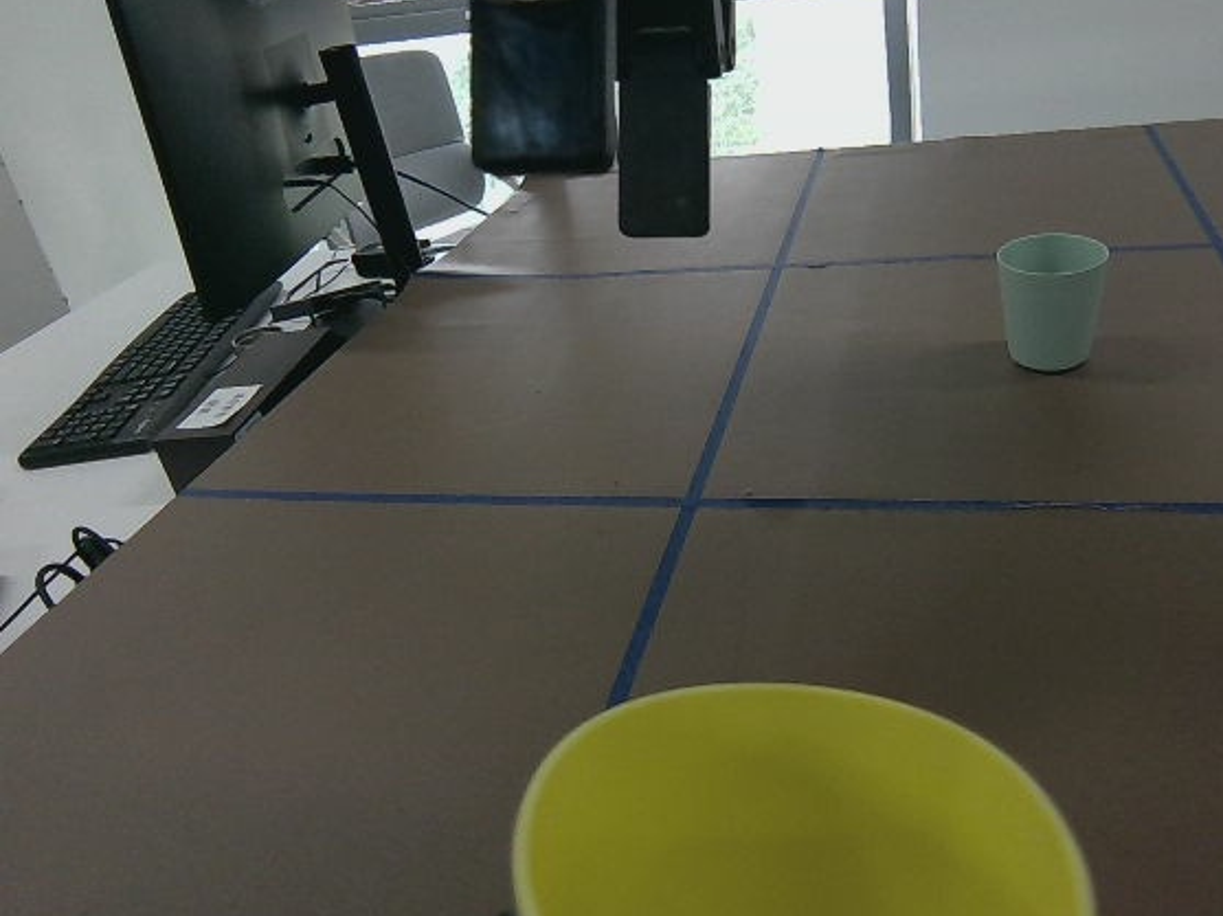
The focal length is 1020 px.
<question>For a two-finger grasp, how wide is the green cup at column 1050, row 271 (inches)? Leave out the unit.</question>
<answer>2.6</answer>
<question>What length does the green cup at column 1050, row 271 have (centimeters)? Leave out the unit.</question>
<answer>10.7</answer>
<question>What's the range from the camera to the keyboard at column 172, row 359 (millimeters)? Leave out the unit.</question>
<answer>1134</answer>
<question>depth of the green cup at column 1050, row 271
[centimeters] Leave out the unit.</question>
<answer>77.2</answer>
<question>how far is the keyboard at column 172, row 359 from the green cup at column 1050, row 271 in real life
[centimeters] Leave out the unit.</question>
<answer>92.9</answer>
